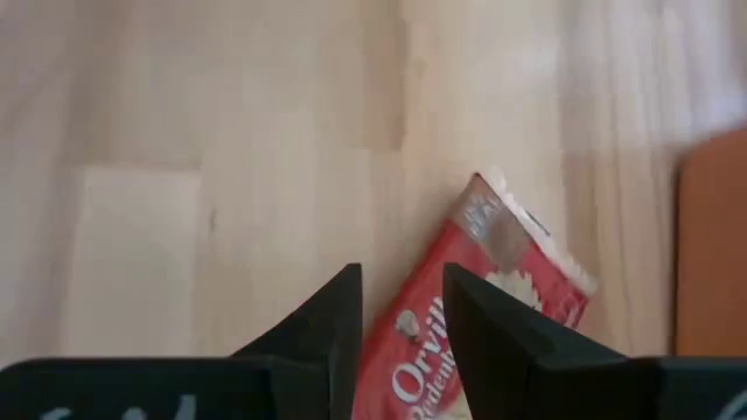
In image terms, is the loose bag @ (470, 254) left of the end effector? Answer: No
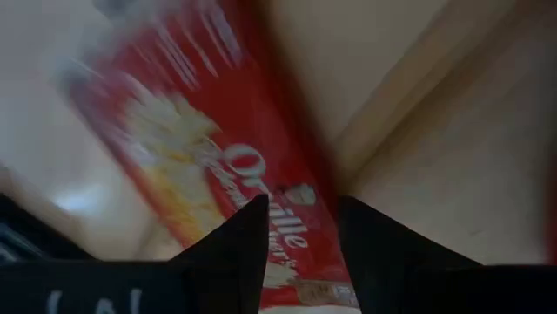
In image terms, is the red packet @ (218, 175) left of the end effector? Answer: Yes
